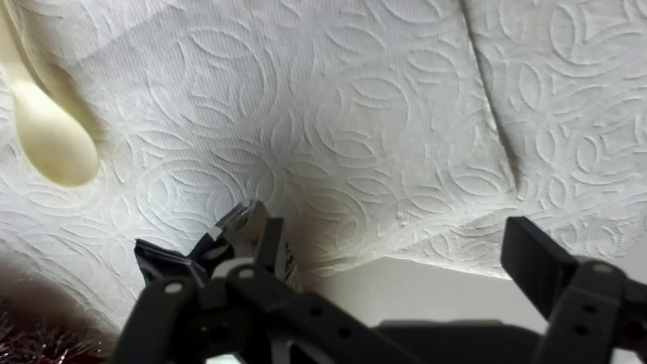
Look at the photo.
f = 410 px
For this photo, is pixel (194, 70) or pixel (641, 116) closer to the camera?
Going with pixel (194, 70).
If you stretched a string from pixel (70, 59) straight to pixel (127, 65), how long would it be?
The distance is about 25 millimeters.
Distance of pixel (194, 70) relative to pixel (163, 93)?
It's about 20 millimeters.
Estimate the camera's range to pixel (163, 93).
Pixel (163, 93) sits about 191 millimeters away.
